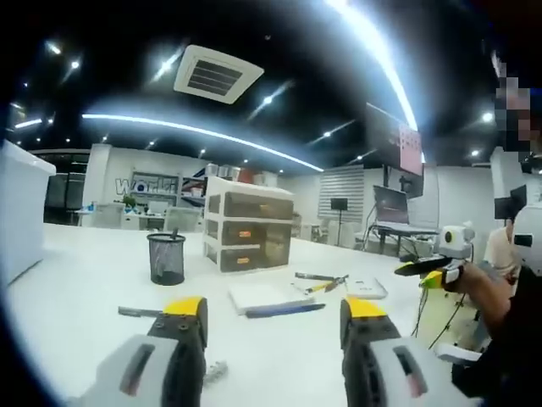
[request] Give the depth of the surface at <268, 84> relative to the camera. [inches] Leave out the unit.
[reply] 83.4
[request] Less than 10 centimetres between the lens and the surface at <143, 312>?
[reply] No
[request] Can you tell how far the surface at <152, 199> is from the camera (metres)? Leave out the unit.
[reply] 4.107
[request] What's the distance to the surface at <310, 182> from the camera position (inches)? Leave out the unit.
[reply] 236.2
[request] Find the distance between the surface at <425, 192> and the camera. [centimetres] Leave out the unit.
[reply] 339.5
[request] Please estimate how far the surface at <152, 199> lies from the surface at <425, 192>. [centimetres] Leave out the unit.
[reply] 735.7
